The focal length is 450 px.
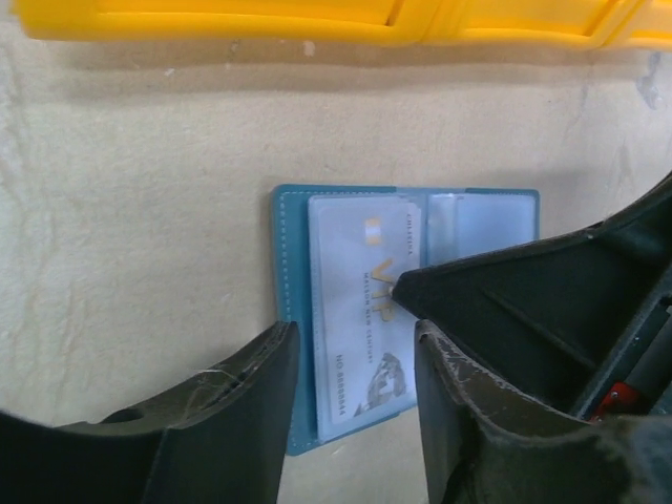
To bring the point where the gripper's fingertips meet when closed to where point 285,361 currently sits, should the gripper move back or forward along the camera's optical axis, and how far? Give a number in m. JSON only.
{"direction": "back", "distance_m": 0.030}

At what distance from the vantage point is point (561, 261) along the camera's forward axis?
5.66 inches

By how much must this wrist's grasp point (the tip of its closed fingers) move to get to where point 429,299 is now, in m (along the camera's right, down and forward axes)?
(0.030, -0.008, 0.022)

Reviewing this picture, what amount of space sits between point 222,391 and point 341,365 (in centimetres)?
9.9

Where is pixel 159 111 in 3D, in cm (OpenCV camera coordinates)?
(-5.7, -4.5, 15.1)

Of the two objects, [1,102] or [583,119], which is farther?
[583,119]

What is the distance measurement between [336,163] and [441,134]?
59mm

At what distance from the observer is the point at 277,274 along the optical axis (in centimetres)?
17.4

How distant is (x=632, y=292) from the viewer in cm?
13.2

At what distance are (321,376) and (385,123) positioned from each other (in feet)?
0.358

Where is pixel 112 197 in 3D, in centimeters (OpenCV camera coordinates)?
(-6.9, -1.7, 14.7)

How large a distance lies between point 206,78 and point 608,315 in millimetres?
154

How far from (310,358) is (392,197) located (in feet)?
0.243

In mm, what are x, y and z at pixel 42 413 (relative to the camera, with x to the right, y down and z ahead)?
(-87, 48, 142)

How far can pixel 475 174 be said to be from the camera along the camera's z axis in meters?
0.223

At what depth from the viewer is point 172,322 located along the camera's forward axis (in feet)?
0.518

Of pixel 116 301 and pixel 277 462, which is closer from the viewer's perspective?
pixel 277 462

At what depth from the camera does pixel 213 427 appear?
69 millimetres

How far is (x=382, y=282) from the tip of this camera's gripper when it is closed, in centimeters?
4.6

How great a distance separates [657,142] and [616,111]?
64mm

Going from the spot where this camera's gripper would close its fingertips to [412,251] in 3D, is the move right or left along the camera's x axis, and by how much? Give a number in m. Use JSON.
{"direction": "right", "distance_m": 0.027}

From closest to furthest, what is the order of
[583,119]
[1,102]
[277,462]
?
[277,462], [1,102], [583,119]

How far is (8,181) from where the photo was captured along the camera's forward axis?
13.4cm

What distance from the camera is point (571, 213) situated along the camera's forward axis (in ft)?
0.878

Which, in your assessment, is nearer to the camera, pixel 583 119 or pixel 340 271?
pixel 340 271

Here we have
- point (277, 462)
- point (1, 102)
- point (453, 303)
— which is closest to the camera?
point (277, 462)

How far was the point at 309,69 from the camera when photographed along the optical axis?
0.576 feet
